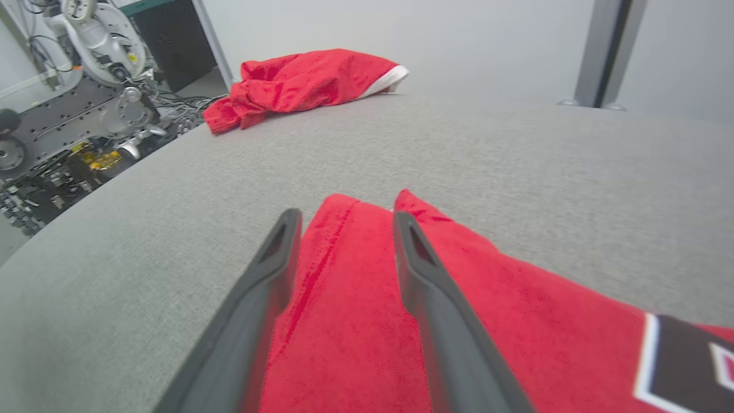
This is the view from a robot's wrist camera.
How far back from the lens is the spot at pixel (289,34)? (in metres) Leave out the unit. 0.836
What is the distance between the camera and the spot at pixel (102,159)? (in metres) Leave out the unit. 1.065
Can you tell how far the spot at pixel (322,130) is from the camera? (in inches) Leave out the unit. 14.3
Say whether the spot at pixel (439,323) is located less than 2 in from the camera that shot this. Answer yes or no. no
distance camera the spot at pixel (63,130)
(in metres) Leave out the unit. 0.962
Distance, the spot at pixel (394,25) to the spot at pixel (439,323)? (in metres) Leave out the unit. 0.725
